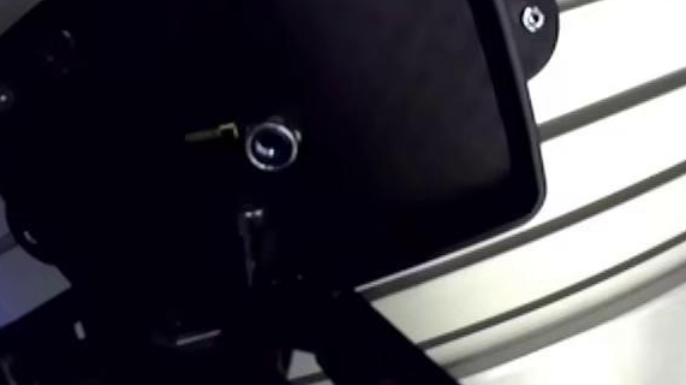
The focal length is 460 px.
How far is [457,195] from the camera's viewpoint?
0.18m

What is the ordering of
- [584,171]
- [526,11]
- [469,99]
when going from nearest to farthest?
[526,11] < [469,99] < [584,171]

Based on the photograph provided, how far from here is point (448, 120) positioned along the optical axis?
16.3cm

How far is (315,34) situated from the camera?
0.475 feet

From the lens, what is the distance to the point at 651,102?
0.17 meters

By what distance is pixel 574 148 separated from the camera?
0.18 meters

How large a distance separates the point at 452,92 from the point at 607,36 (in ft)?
0.23

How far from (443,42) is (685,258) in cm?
20.8

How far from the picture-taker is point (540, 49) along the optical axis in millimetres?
145

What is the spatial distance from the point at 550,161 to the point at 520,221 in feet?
0.10

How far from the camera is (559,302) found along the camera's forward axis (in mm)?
228

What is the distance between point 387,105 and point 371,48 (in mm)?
21

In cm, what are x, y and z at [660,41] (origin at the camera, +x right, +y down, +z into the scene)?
(13.4, -6.3, 15.2)

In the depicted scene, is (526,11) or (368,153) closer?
(526,11)

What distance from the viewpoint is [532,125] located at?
0.493 feet

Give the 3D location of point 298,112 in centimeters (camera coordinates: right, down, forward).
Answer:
(-1.5, -2.8, 15.9)

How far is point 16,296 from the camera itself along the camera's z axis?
20.6 centimetres

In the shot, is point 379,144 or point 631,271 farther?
point 631,271

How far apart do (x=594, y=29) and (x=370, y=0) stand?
8.9 centimetres

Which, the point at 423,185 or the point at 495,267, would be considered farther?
the point at 495,267

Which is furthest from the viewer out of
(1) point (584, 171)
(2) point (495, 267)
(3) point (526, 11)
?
(2) point (495, 267)

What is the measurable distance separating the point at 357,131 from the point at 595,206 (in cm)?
12.3

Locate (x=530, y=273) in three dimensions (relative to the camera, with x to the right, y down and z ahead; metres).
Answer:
(0.094, 0.040, 0.213)
